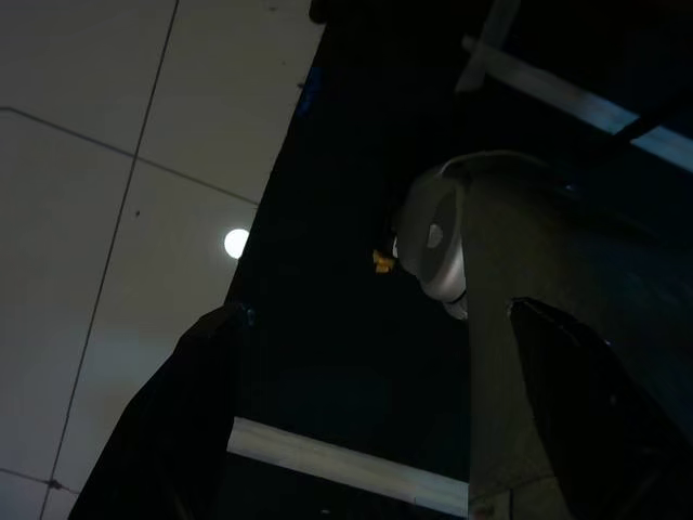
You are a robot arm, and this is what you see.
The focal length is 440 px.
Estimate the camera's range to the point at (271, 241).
Around 25.7 in.
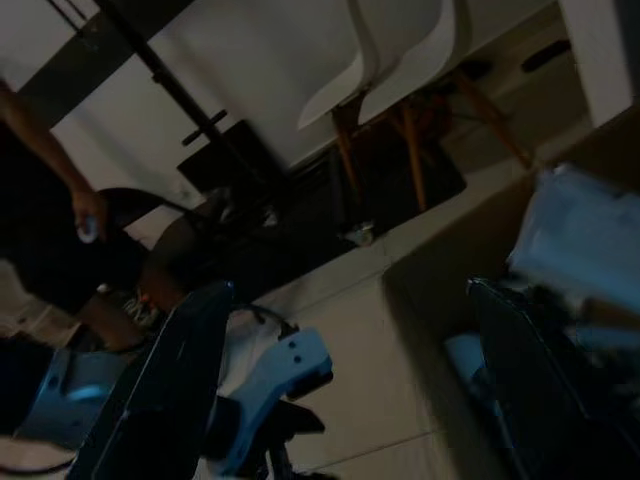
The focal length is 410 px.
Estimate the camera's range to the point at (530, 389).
Around 3.0 in.
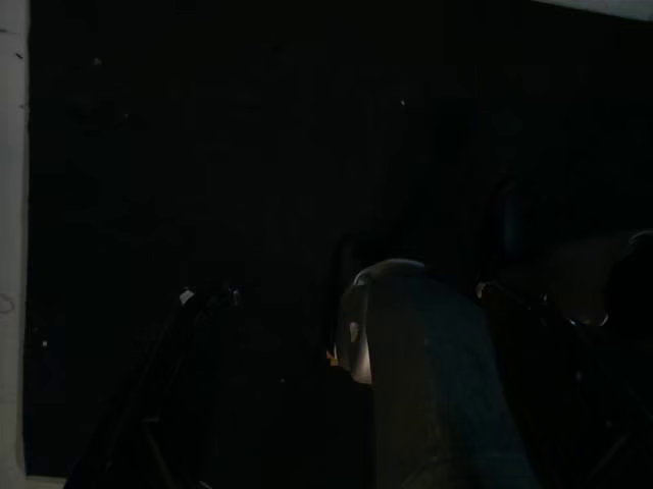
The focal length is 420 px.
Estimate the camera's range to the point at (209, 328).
Around 3.5 in.
